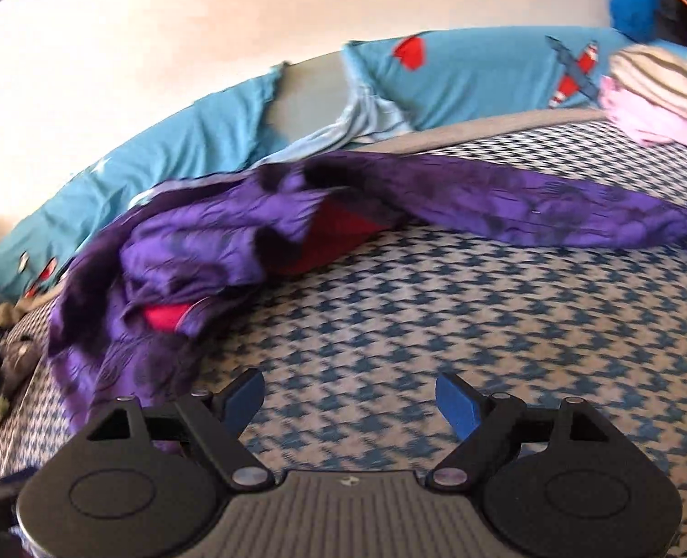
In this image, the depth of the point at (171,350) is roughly 23 cm.
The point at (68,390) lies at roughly 26 cm from the camera.
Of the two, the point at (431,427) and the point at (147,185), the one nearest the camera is the point at (431,427).
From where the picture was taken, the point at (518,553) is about 3 cm away.
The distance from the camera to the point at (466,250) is 27 cm.
